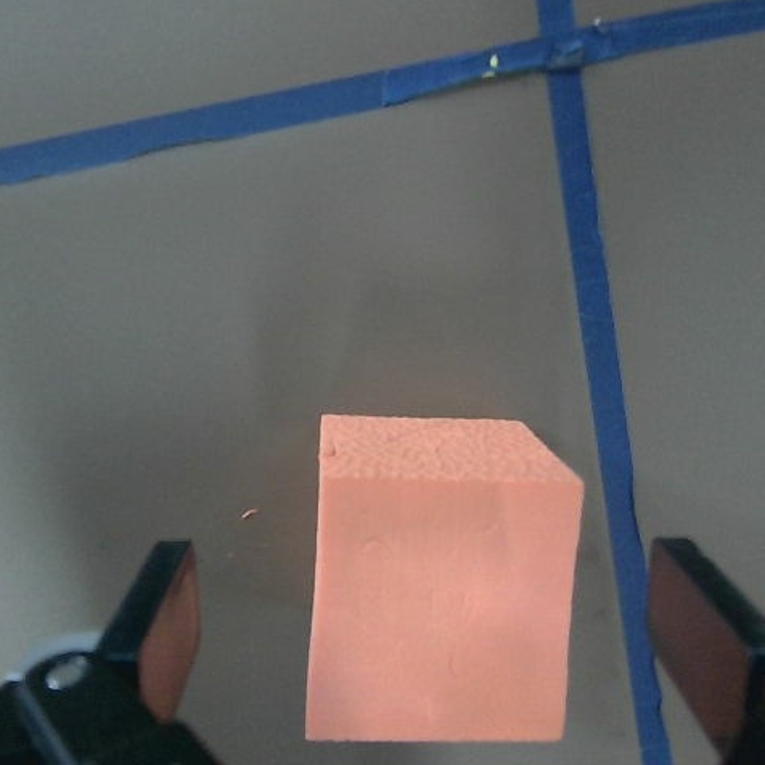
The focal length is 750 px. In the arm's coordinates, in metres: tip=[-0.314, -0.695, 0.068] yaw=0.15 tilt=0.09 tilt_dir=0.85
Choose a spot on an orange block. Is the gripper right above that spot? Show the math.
Orange block: at (444, 571)
Where the gripper would land: (418, 549)
Gap right in the picture ≈ 0.005 m
Gap up in the picture ≈ -0.006 m
Picture right, in the arm's axes = (cos(yaw), sin(yaw)) = (cos(0.15), sin(0.15)) = (0.989, 0.149)
Picture up, in the arm's axes = (-sin(yaw), cos(yaw)) = (-0.149, 0.989)
Move = gap right · picture right + gap up · picture up = 0.005 · (0.989, 0.149) + (-0.006) · (-0.149, 0.989) = (0.006, -0.005) m
Target = tip + move = (-0.314, -0.695) + (0.006, -0.005) = (-0.308, -0.700) m
Distance to move = √(0.006² + (-0.005)²) = 0.008 m
Lined up (within 0.02 m)? 0.008 < 0.02, so yes
